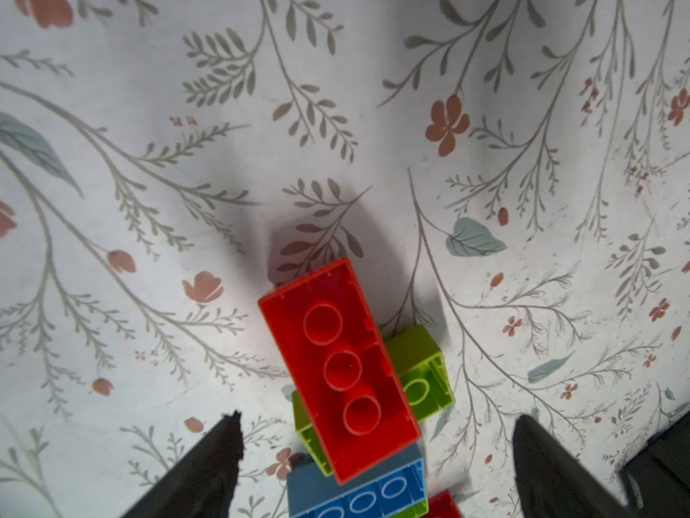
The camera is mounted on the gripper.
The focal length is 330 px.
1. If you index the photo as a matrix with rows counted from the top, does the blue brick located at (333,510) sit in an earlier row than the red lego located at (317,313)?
no
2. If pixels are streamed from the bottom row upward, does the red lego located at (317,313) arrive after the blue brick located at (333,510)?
yes
